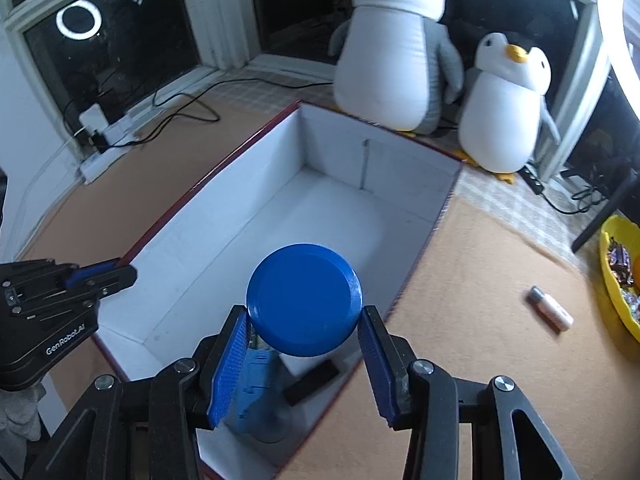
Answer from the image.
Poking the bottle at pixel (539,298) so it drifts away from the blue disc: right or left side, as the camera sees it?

left

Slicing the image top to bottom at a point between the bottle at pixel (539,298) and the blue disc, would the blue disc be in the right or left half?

left

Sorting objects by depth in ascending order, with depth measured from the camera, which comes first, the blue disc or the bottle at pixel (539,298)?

the blue disc

